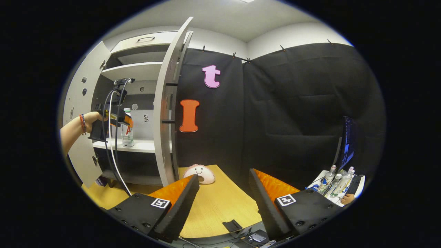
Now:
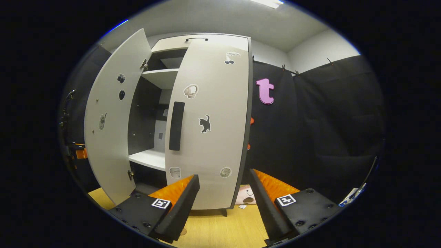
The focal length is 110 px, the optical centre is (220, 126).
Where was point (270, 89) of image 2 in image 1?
[216, 75]
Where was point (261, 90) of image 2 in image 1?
[207, 76]
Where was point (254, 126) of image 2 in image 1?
[199, 108]
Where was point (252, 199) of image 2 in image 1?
[202, 176]
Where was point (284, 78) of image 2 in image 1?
[233, 64]
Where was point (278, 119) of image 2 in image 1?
[223, 102]
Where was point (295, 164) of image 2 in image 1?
[246, 144]
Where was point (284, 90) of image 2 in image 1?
[231, 75]
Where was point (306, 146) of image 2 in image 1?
[255, 126]
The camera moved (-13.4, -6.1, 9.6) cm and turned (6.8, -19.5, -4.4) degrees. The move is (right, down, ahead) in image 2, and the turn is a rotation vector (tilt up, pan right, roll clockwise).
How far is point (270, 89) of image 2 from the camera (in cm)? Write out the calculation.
Same point in image 1: (216, 75)
Lens distortion: too large to triangulate
Estimated depth: about 94.3 cm
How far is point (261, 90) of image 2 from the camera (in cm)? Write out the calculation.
Same point in image 1: (207, 76)
Lens distortion: too large to triangulate
Estimated depth: about 92.5 cm
